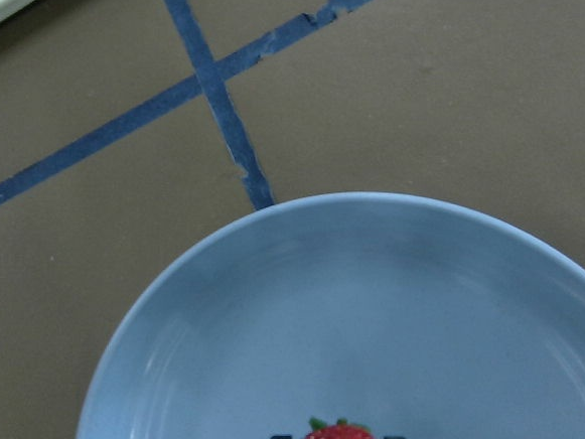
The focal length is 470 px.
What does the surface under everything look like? A brownish surface with blue tape lines
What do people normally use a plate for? A plate is normally used for holding or serving food.
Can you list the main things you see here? A plate, a red strawberry-like item, and blue tape
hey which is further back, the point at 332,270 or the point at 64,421 the point at 64,421
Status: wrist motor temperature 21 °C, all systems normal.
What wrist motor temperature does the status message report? The status message reports a wrist motor temperature of 21 °C.
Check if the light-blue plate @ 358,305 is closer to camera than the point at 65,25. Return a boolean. true
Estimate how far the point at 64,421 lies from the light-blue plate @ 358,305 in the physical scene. 0.135 m
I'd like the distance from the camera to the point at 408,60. 0.179 m
